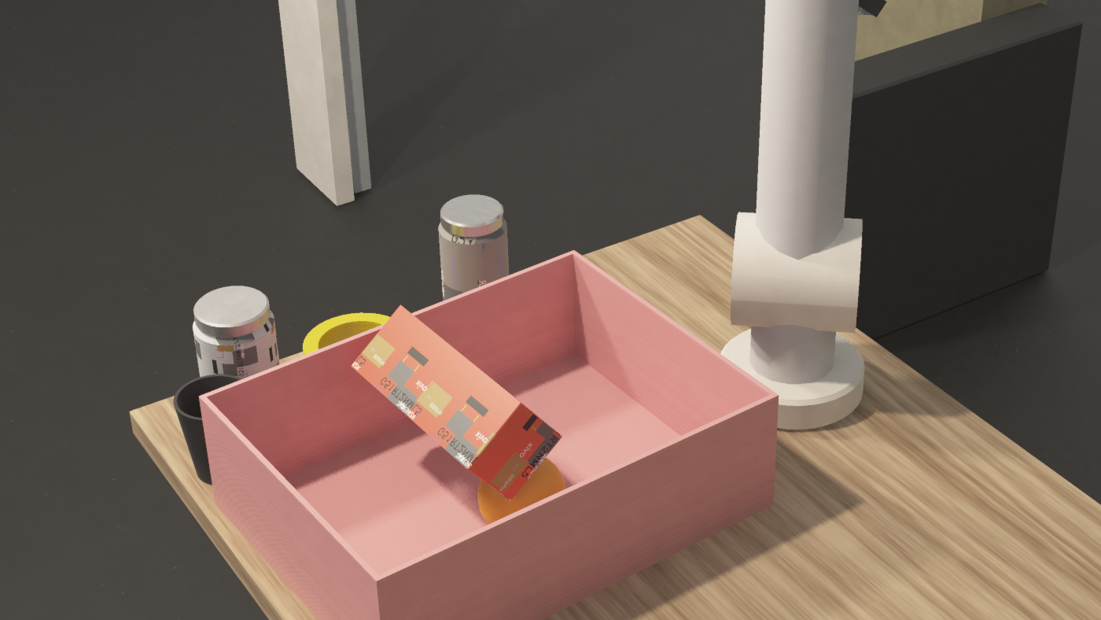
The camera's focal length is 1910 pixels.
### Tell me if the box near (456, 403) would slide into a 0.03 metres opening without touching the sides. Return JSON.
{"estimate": false}

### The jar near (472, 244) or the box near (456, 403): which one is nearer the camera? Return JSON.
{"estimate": "box"}

